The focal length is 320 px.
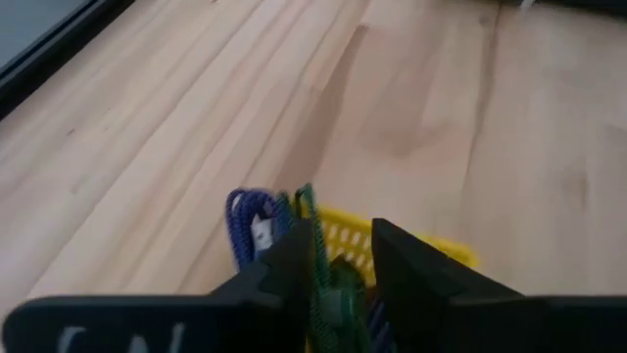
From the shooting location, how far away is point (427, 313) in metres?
0.067

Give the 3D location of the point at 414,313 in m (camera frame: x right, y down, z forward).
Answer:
(0.023, 0.031, 0.073)

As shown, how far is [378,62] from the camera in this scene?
0.315 m

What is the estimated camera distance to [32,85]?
28.7 centimetres

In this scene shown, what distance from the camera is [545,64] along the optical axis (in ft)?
1.041

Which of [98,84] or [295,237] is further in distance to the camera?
[98,84]

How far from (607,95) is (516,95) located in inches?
3.46

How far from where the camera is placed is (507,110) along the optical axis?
287mm

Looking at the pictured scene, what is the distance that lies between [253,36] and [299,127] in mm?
129

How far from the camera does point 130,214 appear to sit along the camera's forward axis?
0.232m

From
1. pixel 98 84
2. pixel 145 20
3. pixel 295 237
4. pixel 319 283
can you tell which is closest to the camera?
pixel 295 237

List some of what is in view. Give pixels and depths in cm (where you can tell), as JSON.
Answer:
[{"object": "yellow basket", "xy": [349, 240], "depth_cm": 17.9}, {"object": "green braided cable", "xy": [315, 265]}]

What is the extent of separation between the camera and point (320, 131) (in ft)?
0.891

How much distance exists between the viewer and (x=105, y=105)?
0.925 feet

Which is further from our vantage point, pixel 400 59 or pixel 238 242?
pixel 400 59

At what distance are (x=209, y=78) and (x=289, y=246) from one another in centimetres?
26.3

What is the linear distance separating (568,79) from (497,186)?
0.519ft

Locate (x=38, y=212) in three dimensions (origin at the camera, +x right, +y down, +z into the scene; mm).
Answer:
(-205, 24, 231)
